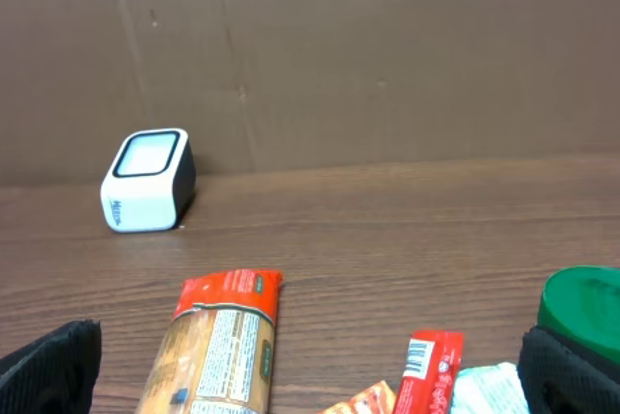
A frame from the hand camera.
Q: Which is farther from the spot the photo was taken from, the green-lidded jar at (615,318) or the long orange-ended pasta packet at (215,363)?
A: the long orange-ended pasta packet
Q: Which of the white barcode scanner at (149,180) and the red stick pack at (426,375) is at the front, depth-wise?
A: the red stick pack
Q: Could you work out the distance between the red stick pack at (426,375) and the green-lidded jar at (615,318)?
A: about 105 mm
Q: How wide is the white barcode scanner at (149,180) where the fingers would close on it?
A: about 114 mm
